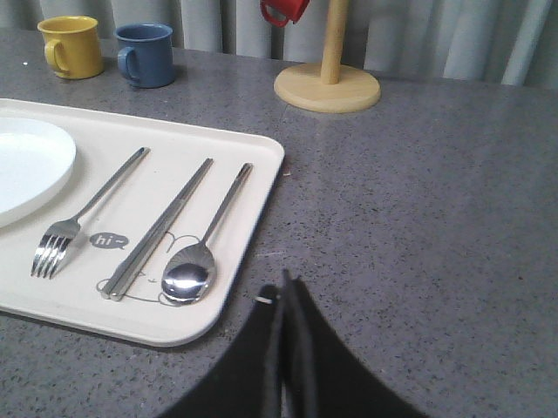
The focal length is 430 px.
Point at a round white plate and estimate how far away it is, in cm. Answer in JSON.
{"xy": [37, 150], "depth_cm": 44.3}
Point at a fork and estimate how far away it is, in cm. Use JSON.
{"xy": [61, 232], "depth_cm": 33.3}
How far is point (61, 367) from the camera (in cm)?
26.4
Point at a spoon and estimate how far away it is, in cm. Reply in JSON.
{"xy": [188, 273], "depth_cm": 31.2}
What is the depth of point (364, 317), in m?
0.299
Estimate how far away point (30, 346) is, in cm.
27.4
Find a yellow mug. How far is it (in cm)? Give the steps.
Location: (72, 50)
Edge pixels: (44, 51), (98, 43)
Apparent size = √((98 − 44)² + (51 − 43)²) = 55 px
Actual size ≈ 7.1 cm
Distance from the camera = focal length × actual size / apparent size = 430 × 7.1 / 55 = 55.5 cm
